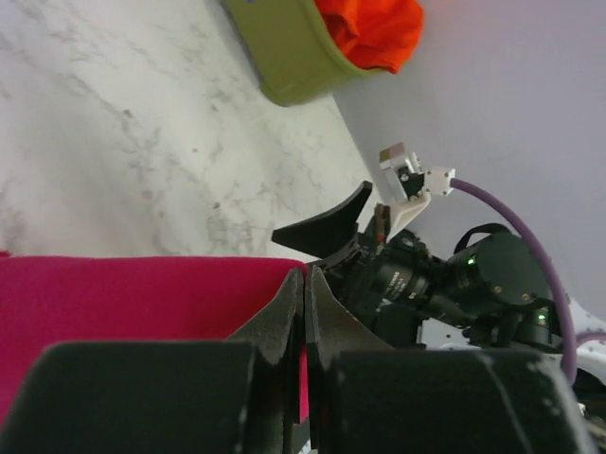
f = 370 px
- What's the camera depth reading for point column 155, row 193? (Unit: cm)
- ~48cm.
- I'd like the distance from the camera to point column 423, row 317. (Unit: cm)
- ~34cm.
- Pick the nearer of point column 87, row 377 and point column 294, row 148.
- Point column 87, row 377.
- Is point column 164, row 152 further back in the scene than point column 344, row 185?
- Nope.
